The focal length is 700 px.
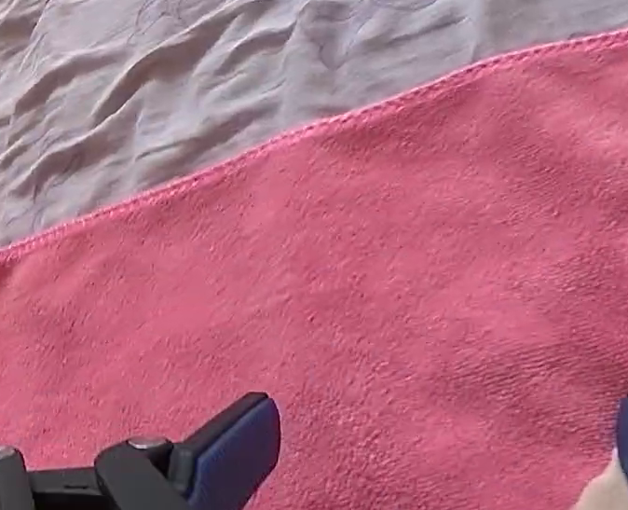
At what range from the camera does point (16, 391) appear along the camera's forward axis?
0.762 ft

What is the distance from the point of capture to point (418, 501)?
0.522ft

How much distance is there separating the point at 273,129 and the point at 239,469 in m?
0.132

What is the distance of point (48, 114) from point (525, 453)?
0.806 feet

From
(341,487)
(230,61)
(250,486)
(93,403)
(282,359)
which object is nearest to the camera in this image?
(250,486)

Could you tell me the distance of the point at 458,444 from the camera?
0.161 m

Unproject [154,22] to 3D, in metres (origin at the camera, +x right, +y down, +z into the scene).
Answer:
(-0.073, -0.099, 0.287)

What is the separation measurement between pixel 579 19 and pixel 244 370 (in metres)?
0.150

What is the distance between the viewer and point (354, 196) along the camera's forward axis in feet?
0.667

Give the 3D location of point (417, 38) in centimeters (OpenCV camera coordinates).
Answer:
(3.3, -7.3, 22.4)

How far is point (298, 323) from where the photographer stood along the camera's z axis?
0.632 feet

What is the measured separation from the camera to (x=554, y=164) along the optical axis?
0.180 m

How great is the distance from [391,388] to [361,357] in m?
0.012

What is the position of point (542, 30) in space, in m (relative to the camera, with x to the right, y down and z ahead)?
(0.071, -0.072, 0.206)

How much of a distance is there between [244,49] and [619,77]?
0.138 meters

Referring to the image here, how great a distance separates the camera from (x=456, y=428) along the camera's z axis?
16.3 centimetres

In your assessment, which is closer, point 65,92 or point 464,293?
point 464,293

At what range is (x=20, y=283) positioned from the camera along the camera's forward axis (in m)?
0.252

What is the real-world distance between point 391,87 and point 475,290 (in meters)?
0.079

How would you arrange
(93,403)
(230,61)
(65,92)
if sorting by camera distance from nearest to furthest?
1. (93,403)
2. (230,61)
3. (65,92)

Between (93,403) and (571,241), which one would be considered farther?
(93,403)

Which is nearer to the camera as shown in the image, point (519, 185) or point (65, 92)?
point (519, 185)

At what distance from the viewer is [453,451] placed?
0.161m
